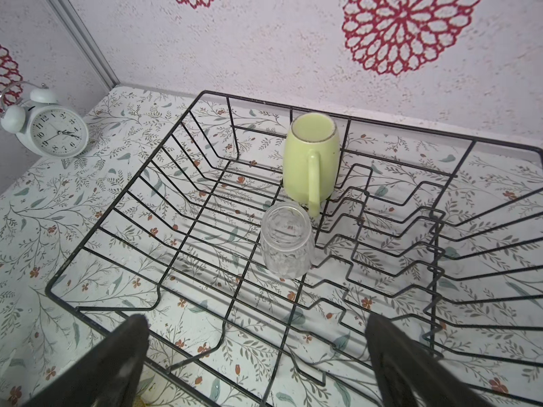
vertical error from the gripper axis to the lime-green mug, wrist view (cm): up 0.9
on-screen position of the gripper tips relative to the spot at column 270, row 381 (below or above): above
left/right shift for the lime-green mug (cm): right 6.4
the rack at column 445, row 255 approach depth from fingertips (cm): 18.8
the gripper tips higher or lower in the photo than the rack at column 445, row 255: lower
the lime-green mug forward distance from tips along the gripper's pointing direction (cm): 21.1
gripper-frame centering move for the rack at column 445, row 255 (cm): right 25.5, then down 11.6
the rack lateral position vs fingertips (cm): right 25.5
